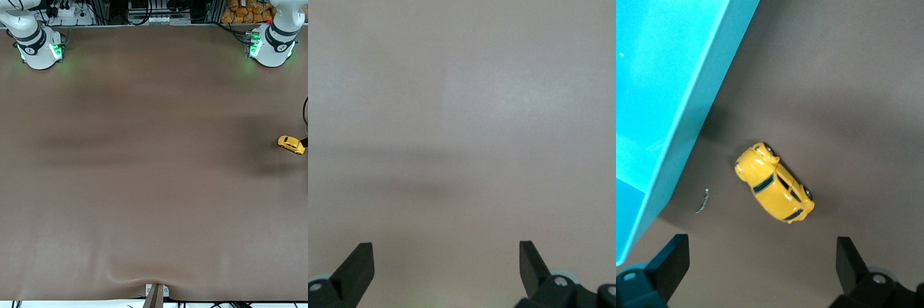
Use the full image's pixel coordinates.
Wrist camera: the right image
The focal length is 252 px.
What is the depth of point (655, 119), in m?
0.294
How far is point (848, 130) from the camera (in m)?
0.273
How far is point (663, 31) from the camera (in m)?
0.258
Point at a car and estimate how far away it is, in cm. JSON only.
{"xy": [774, 190], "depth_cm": 27.1}
